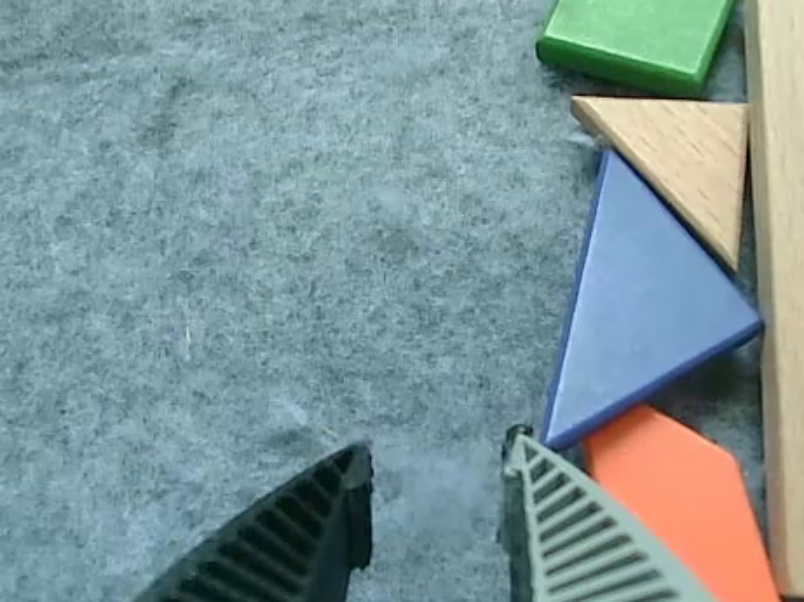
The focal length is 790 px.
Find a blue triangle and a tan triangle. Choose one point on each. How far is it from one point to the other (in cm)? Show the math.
Blue triangle: pixel (656, 309), depth ≈ 14.3 cm
Tan triangle: pixel (688, 147), depth ≈ 15.2 cm
Gap across the image ≈ 3.3 cm
Depth gap = 15.2 - 14.3 = 0.9 cm
Distance = √(gap across the image² + depth gap²) = √(3.3² + 0.9²) = 3.4 cm
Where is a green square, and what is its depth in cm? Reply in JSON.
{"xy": [640, 9], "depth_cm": 16.1}
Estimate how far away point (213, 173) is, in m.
0.181
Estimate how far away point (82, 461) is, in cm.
17.0
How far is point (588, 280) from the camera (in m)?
0.146
